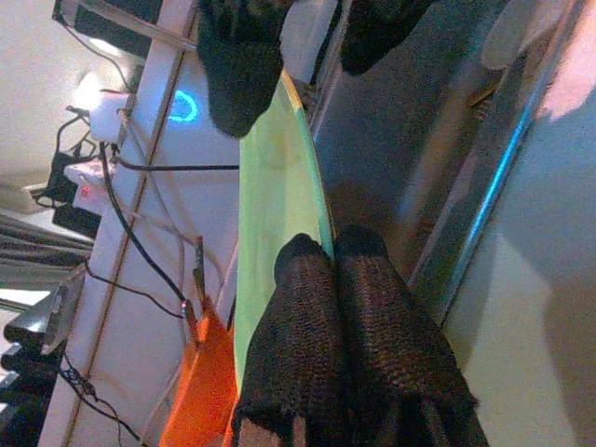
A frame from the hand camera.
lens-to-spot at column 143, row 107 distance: 519 mm
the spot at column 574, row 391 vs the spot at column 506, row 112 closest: The spot at column 574, row 391
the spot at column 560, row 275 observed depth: 108 mm
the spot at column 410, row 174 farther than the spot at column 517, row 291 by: 385 mm
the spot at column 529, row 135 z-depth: 131 mm
